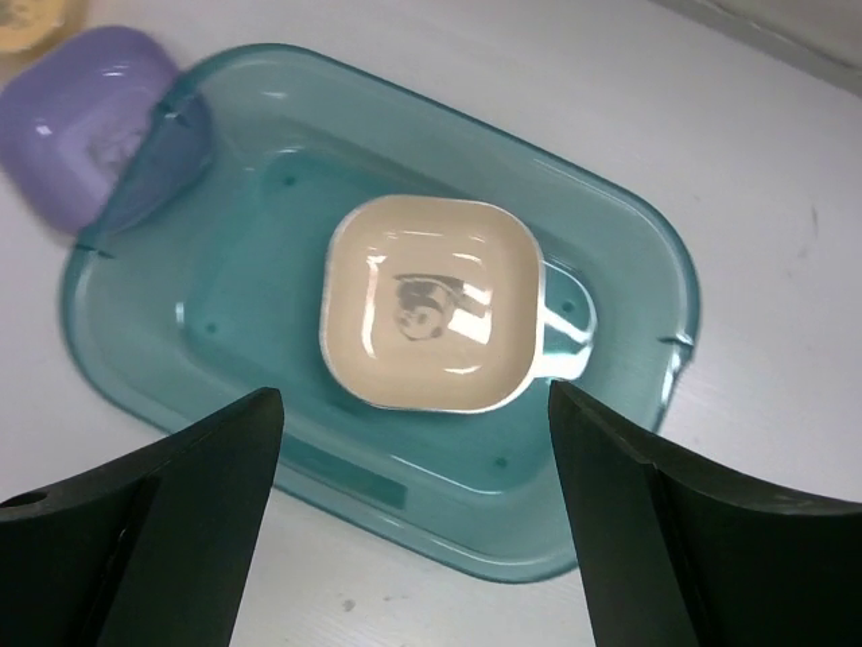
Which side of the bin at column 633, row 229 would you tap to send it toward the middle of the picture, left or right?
right

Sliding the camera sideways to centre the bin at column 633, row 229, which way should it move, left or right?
right

